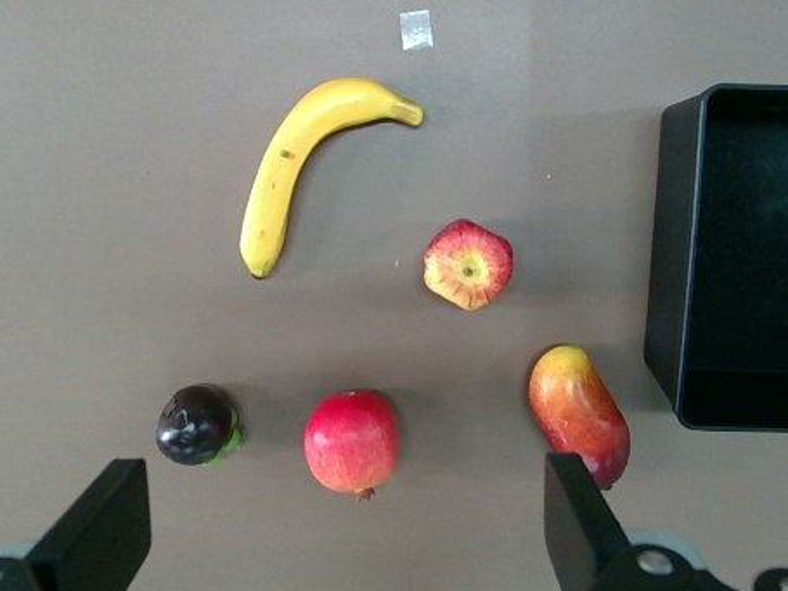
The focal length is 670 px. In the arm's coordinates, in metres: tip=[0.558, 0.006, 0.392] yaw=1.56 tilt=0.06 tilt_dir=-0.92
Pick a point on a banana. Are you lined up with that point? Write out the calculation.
Banana: at (340, 104)
Spot straight below the gripper: (403, 232)
Error right in the image ≈ -0.046 m
Error up in the image ≈ 0.105 m
Image right, in the arm's axes = (cos(yaw), sin(yaw)) = (cos(1.56), sin(1.56)) = (0.011, 1.000)
Image up, in the arm's axes = (-sin(yaw), cos(yaw)) = (-1.000, 0.011)
Move = error right * image right + error up * image up = -0.046 * (0.011, 1.000) + 0.105 * (-1.000, 0.011) = (-0.106, -0.045) m
Target = tip + move = (0.558, 0.006) + (-0.106, -0.045) = (0.452, -0.039) m
Length of the move = sqrt((-0.106)^2 + (-0.045)^2) = 0.115 m
Lined up (within 0.02 m)? 0.115 >= 0.02, so no
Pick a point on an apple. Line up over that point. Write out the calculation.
Apple: at (470, 260)
Spot straight below the gripper: (403, 232)
Error right in the image ≈ 0.051 m
Error up in the image ≈ -0.012 m
Image right, in the arm's axes = (cos(yaw), sin(yaw)) = (cos(1.56), sin(1.56)) = (0.011, 1.000)
Image up, in the arm's axes = (-sin(yaw), cos(yaw)) = (-1.000, 0.011)
Move = error right * image right + error up * image up = 0.051 * (0.011, 1.000) + (-0.012) * (-1.000, 0.011) = (0.013, 0.051) m
Target = tip + move = (0.558, 0.006) + (0.013, 0.051) = (0.571, 0.057) m
Length of the move = sqrt(0.013^2 + 0.051^2) = 0.053 m
Lined up to begin with (within 0.02 m)? 0.053 >= 0.02, so no
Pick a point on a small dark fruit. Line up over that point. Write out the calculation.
Small dark fruit: at (198, 425)
Spot straight below the gripper: (403, 232)
Error right in the image ≈ -0.163 m
Error up in the image ≈ -0.146 m
Image right, in the arm's axes = (cos(yaw), sin(yaw)) = (cos(1.56), sin(1.56)) = (0.011, 1.000)
Image up, in the arm's axes = (-sin(yaw), cos(yaw)) = (-1.000, 0.011)
Move = error right * image right + error up * image up = -0.163 * (0.011, 1.000) + (-0.146) * (-1.000, 0.011) = (0.144, -0.165) m
Target = tip + move = (0.558, 0.006) + (0.144, -0.165) = (0.702, -0.159) m
Length of the move = sqrt(0.144^2 + (-0.165)^2) = 0.219 m
Lined up to begin with (within 0.02 m)? 0.219 >= 0.02, so no
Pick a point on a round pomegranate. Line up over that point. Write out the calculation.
Round pomegranate: at (350, 439)
Spot straight below the gripper: (403, 232)
Error right in the image ≈ -0.040 m
Error up in the image ≈ -0.150 m
Image right, in the arm's axes = (cos(yaw), sin(yaw)) = (cos(1.56), sin(1.56)) = (0.011, 1.000)
Image up, in the arm's axes = (-sin(yaw), cos(yaw)) = (-1.000, 0.011)
Move = error right * image right + error up * image up = -0.040 * (0.011, 1.000) + (-0.150) * (-1.000, 0.011) = (0.150, -0.042) m
Target = tip + move = (0.558, 0.006) + (0.150, -0.042) = (0.708, -0.036) m
Length of the move = sqrt(0.150^2 + (-0.042)^2) = 0.156 m
Lined up to begin with (within 0.02 m)? 0.156 >= 0.02, so no
